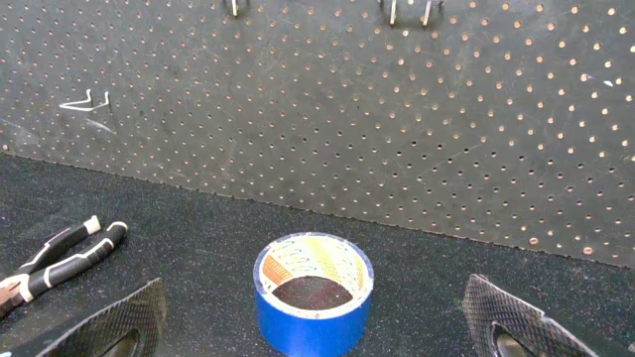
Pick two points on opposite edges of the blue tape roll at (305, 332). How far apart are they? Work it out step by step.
Actual size ≈ 8.3 cm
Opposite edges: (255, 294), (370, 294)
Apparent size = 370 − 255 = 115 px
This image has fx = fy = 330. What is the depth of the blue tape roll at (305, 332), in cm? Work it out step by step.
Distance from the camera = focal length × actual size ÷ apparent size = 330 × 8.3 ÷ 115 = 23.8 cm
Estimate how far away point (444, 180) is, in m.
0.342
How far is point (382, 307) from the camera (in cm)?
28.3
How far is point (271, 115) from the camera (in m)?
0.362
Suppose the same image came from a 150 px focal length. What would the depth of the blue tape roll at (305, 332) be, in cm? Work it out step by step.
Distance from the camera = focal length × actual size ÷ apparent size = 150 × 8.3 ÷ 115 = 10.8 cm
